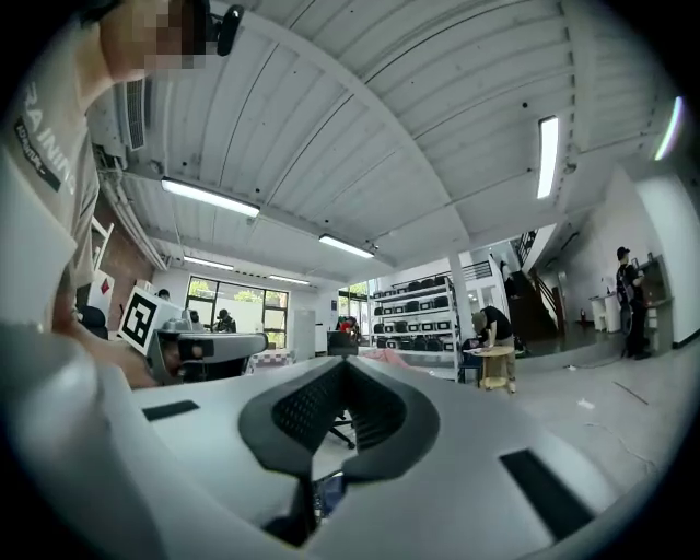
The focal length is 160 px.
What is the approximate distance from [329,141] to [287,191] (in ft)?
3.071

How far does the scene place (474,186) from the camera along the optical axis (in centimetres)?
180.9

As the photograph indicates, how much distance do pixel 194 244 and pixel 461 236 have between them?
5861 millimetres

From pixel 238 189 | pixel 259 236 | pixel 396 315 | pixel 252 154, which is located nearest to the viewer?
pixel 252 154

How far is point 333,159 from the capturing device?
161.8cm

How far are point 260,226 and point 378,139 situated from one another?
2378mm

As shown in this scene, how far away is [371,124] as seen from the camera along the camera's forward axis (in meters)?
1.226

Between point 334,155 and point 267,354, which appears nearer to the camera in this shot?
point 334,155

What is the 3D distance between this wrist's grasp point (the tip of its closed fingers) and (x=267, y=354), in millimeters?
2672

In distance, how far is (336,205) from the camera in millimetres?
2357

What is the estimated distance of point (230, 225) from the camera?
2638 mm

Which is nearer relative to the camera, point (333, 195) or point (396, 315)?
point (333, 195)

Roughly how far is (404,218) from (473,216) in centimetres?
128.5

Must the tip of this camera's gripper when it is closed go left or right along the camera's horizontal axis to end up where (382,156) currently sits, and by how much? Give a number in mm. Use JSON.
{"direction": "right", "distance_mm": 405}

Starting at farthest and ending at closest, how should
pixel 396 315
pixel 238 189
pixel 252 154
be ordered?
pixel 396 315 → pixel 238 189 → pixel 252 154

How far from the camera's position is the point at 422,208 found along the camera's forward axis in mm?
2381

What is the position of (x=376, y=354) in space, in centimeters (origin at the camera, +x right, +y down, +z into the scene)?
(41.0, 105.1, 209.3)

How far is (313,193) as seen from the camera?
6.922 ft

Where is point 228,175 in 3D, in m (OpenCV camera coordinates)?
(-1.500, -1.290, 1.637)

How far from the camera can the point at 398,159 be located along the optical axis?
159.4 cm

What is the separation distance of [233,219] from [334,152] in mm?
2085

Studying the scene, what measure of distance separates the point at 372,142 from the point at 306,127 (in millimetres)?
673

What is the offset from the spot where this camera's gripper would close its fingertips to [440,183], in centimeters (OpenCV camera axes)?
(112.3, -117.2, 155.3)

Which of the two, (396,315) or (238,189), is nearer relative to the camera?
(238,189)

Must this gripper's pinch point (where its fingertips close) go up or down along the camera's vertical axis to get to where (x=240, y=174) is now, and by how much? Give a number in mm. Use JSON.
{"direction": "up", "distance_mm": 1341}

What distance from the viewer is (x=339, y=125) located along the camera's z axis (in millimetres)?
1242

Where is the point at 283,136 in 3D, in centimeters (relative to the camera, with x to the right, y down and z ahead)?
(-62.7, -141.5, 130.2)
